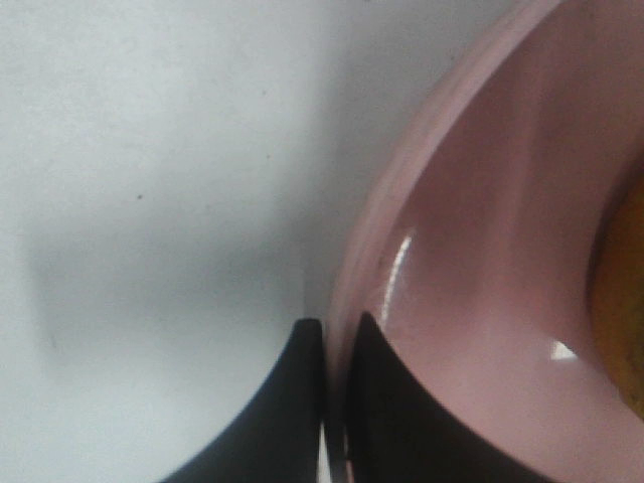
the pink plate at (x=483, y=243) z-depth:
13 centimeters.
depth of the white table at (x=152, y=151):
11 centimeters.
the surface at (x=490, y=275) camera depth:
13 centimeters.
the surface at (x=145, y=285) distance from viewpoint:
12 centimeters.
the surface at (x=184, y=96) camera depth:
11 centimeters.
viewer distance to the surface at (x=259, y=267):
12 centimeters.
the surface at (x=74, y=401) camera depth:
13 centimeters.
